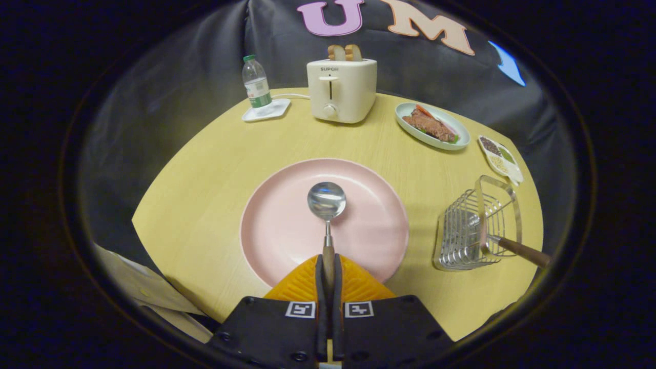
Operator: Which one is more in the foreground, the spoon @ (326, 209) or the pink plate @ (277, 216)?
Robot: spoon
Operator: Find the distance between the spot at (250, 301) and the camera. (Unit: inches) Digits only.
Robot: 2.4
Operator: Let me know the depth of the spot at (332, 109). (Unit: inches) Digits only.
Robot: 12.4
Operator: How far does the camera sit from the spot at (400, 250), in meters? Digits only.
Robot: 0.169
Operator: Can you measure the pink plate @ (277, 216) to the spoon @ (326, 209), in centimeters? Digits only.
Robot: 7.8
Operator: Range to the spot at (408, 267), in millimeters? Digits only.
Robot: 181
